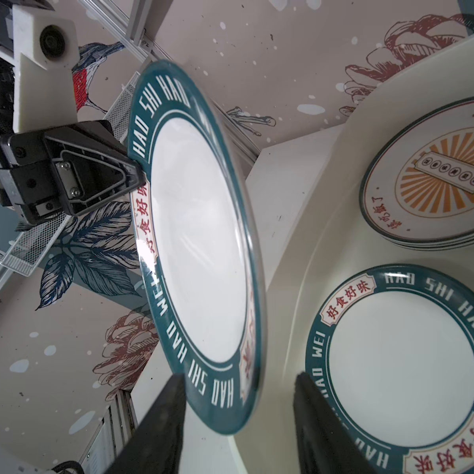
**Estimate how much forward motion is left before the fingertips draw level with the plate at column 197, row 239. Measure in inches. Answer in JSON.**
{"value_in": 3.2}

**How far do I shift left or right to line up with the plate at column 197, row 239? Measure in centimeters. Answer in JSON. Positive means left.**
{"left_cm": 2.3}

